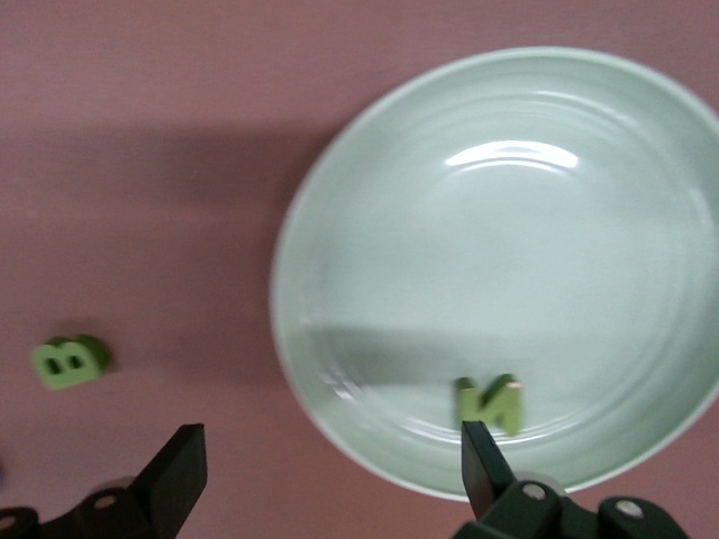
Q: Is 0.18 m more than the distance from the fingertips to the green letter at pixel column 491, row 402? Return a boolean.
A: true
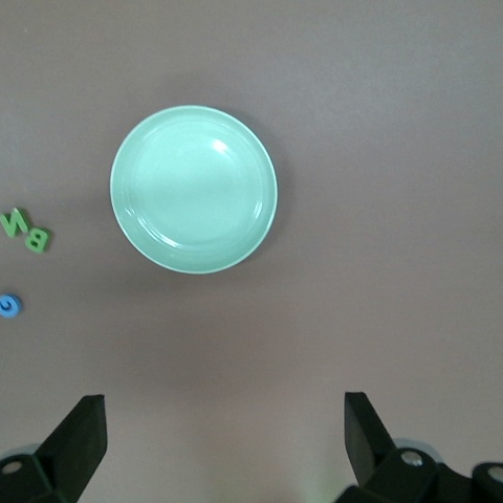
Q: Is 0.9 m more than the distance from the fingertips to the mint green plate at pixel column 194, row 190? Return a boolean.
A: true
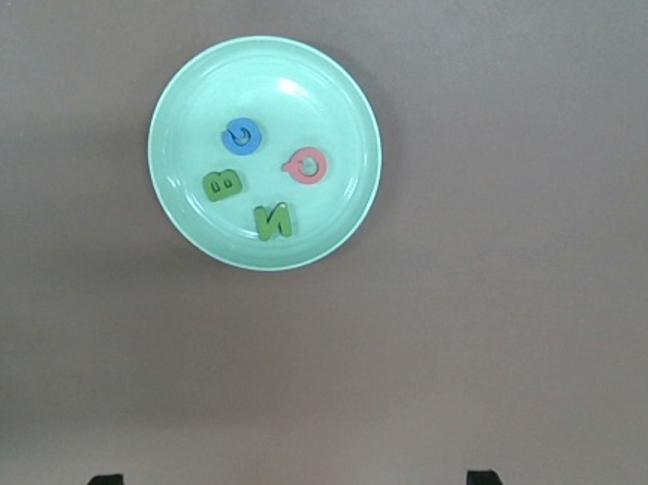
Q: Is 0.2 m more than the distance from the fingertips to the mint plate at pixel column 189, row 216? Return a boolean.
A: false
